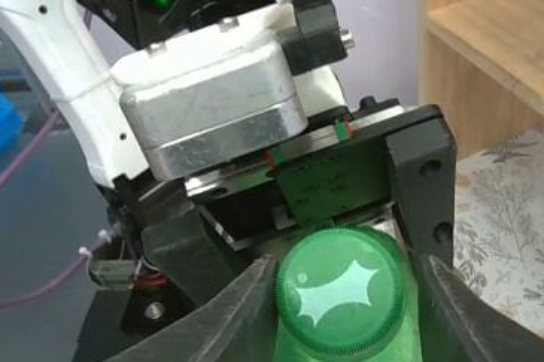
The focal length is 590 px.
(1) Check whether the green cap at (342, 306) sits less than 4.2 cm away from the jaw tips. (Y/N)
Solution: Y
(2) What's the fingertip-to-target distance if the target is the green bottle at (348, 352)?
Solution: 2.5 cm from the fingertips.
